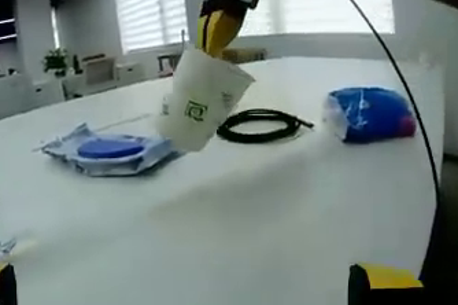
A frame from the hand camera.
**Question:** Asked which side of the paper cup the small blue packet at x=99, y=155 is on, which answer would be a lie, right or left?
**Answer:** Right

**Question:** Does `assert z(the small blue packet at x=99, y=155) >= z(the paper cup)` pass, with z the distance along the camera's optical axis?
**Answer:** Yes

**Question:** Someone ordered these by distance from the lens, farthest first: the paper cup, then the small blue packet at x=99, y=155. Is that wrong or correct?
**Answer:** Wrong

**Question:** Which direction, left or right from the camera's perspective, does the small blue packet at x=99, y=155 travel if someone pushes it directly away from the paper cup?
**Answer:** Left

